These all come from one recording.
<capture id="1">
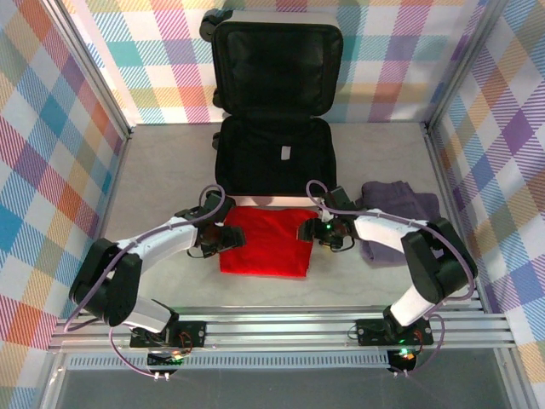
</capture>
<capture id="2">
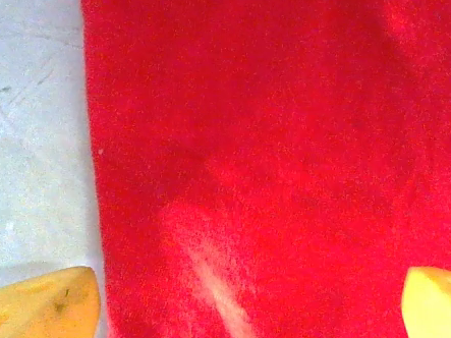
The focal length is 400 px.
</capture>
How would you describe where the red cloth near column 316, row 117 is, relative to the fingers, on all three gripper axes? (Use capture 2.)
Right by 1.8 cm; up by 3.0 cm; forward by 3.2 cm
